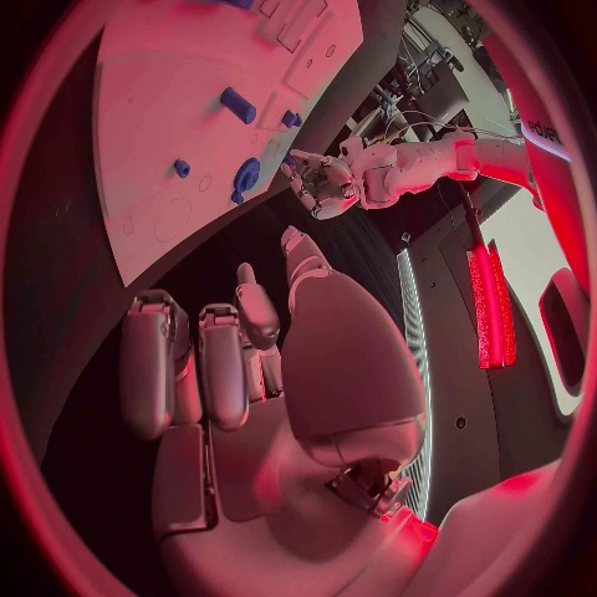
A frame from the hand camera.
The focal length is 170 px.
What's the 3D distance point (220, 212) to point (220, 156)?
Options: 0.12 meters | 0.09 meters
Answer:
0.12 meters
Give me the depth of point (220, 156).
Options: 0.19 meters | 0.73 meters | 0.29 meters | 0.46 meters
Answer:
0.19 meters
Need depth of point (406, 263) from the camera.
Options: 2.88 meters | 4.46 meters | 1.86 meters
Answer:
2.88 meters
